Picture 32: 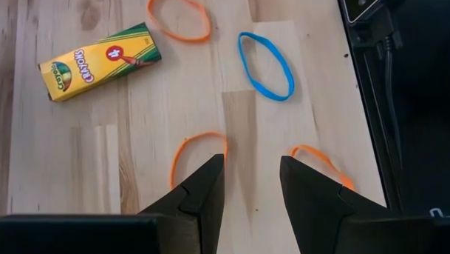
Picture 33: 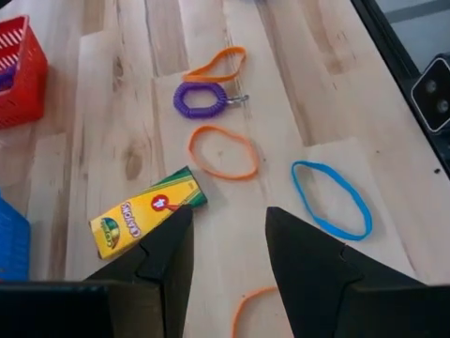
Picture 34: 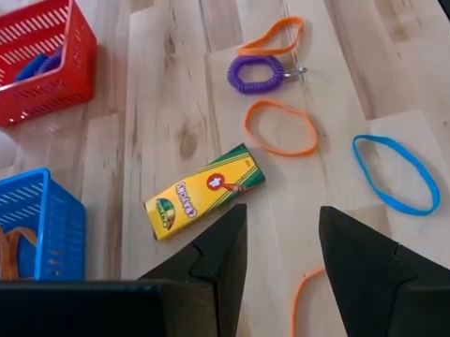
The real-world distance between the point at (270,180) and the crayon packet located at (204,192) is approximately 0.05m.
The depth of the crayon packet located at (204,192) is 0.24m.
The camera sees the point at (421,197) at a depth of 0.20m.
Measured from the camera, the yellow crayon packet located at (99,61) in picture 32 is 0.21m away.
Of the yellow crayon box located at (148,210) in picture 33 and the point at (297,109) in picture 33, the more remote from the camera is the point at (297,109) in picture 33.
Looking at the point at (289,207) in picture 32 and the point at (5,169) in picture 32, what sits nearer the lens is the point at (289,207) in picture 32.
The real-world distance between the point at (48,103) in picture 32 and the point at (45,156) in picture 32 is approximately 0.05m.
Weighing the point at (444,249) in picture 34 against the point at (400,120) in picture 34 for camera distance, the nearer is the point at (444,249) in picture 34.
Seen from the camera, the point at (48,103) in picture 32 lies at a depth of 0.21m.
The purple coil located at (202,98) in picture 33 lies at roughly 0.30m from the camera.
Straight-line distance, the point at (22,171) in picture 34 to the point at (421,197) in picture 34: 0.38m.
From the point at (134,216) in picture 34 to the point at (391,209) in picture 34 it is 0.21m.
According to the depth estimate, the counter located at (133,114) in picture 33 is 0.31m from the camera.
